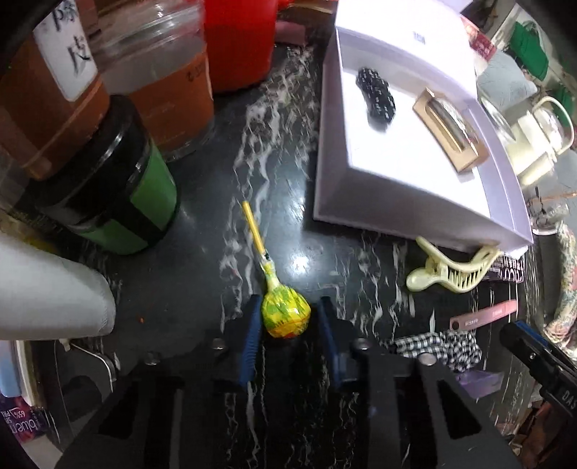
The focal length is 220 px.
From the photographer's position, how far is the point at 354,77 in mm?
201

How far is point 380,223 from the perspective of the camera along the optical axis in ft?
0.452

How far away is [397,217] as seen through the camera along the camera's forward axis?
127 mm

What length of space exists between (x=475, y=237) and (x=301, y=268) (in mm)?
143

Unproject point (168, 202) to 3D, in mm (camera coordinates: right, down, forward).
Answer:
(-73, -25, 121)

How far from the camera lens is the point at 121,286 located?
4.58 inches

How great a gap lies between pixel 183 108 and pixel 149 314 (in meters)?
0.131

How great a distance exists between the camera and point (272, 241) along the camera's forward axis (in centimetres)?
13.9

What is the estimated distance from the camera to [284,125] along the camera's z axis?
0.167m

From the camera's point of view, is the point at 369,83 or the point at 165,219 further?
the point at 369,83

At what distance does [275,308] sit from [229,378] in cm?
4.8

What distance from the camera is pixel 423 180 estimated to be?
0.168 meters

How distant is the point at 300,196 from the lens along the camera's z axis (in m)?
0.150

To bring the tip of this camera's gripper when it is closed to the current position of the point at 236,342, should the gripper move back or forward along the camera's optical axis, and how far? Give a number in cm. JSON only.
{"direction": "back", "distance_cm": 5.1}

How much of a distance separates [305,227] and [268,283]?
0.048 meters

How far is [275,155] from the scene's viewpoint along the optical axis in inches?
6.19

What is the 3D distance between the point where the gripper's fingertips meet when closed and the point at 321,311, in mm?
30

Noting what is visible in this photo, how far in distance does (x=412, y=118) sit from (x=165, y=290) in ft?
0.944

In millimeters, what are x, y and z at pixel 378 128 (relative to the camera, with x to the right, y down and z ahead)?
(86, -110, 177)

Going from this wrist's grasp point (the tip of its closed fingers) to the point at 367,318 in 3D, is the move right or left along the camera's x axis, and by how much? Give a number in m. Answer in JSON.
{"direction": "right", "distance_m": 0.053}

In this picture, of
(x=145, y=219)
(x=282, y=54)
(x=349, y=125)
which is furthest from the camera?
(x=282, y=54)

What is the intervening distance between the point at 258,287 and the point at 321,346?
5.3 cm

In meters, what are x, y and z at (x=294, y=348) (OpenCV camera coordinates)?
(0.004, 0.063, 0.123)

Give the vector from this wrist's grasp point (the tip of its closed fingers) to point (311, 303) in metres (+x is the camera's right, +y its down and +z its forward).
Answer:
(0.015, 0.001, 0.001)

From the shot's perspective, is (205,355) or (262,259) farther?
(262,259)

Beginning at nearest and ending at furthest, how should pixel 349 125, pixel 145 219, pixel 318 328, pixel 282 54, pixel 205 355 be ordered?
pixel 205 355, pixel 145 219, pixel 318 328, pixel 349 125, pixel 282 54
